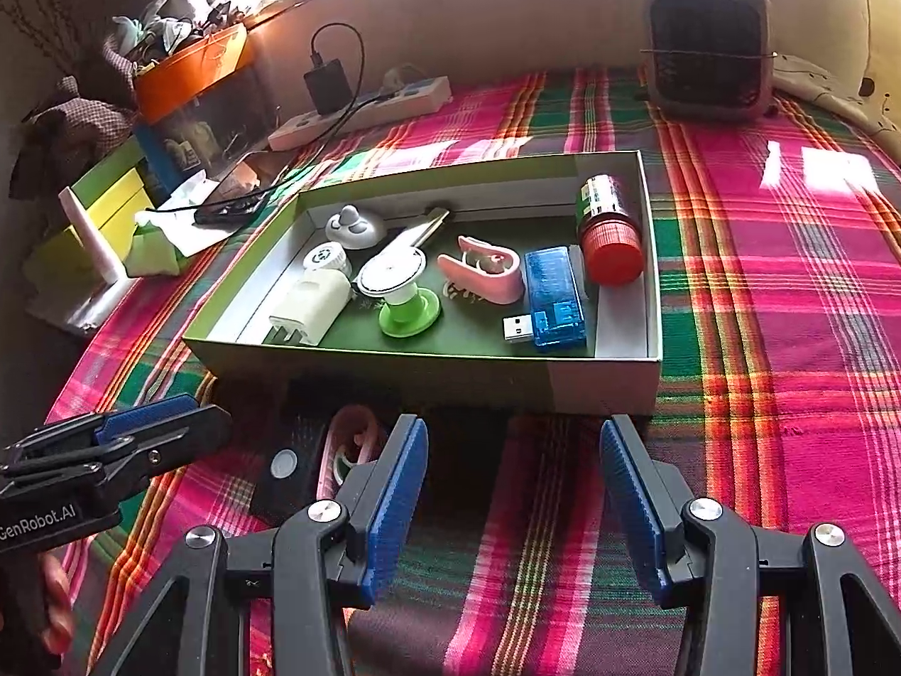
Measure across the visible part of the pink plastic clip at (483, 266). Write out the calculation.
Physical size ~ 2.7 cm
Edges: (472, 292), (493, 245)
Size in the image = sqrt((493 - 472)**2 + (292 - 245)**2) = 51 px
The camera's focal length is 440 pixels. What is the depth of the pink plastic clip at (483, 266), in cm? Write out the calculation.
Depth = focal length * physical size / size in the image = 440 * 2.7 / 51 = 23.3 cm
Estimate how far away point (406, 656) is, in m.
0.110
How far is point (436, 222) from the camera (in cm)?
26.2
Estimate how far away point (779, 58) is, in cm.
38.6
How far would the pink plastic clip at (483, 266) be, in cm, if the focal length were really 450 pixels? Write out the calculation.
Depth = focal length * physical size / size in the image = 450 * 2.7 / 51 = 23.8 cm
